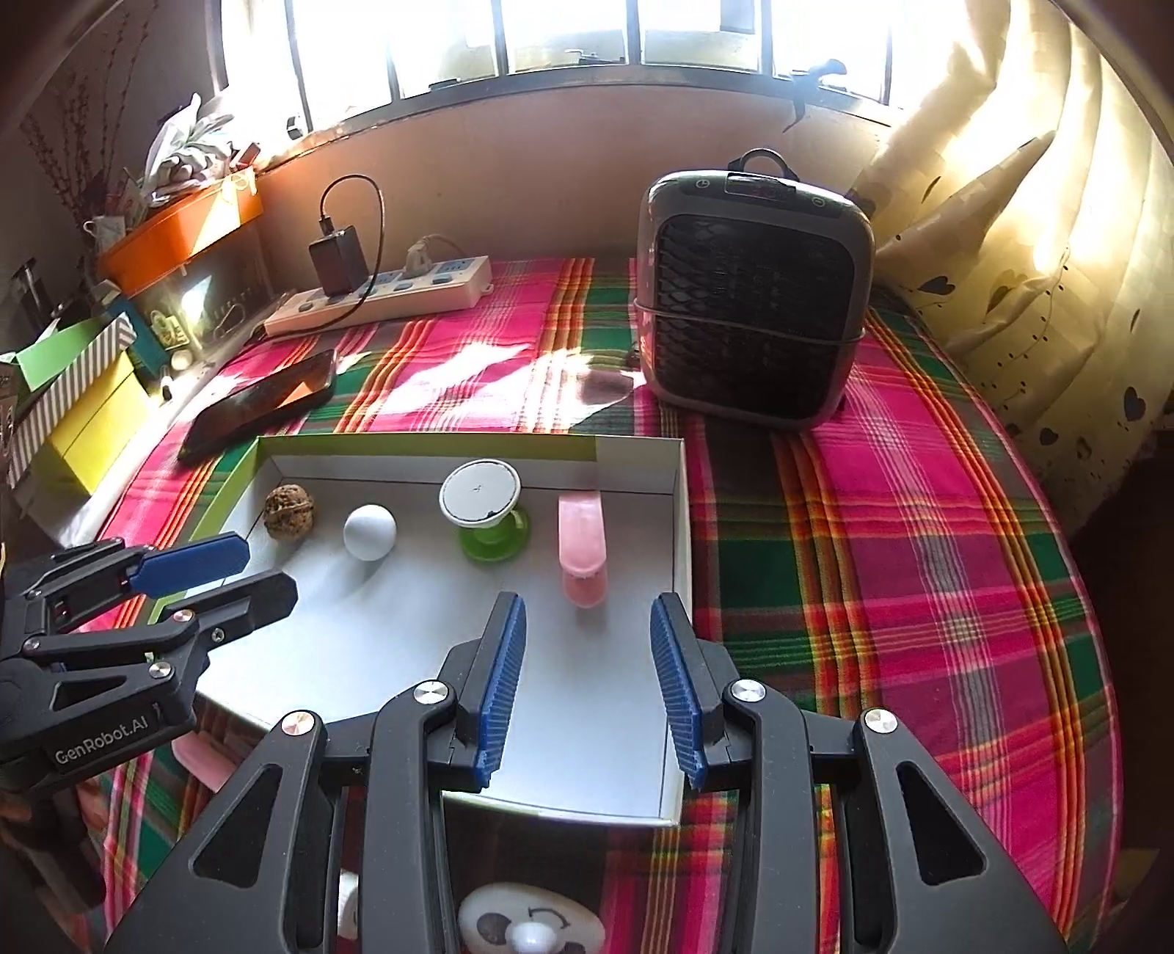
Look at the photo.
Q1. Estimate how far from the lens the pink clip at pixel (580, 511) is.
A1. 17.8 cm.

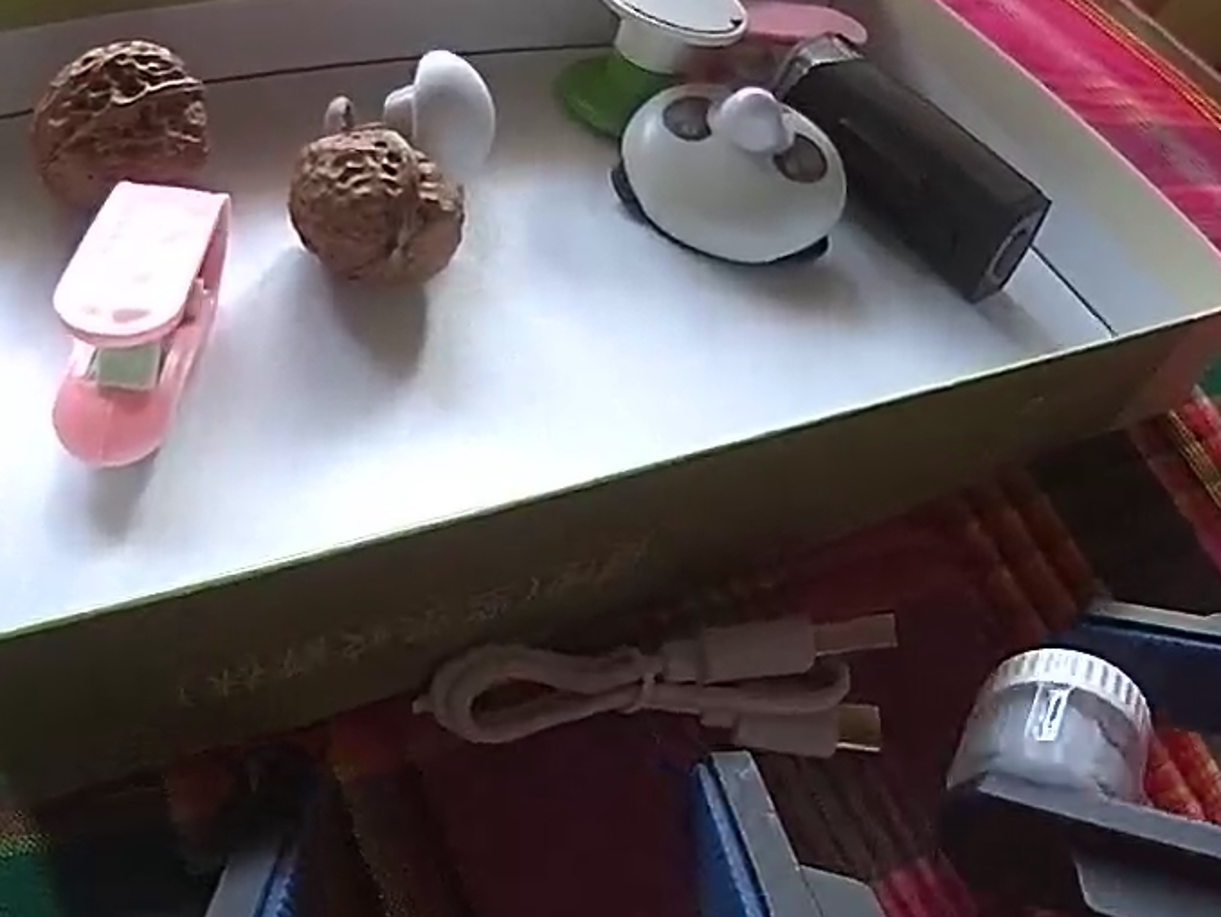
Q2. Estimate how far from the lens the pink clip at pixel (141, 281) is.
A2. 13.9 cm.

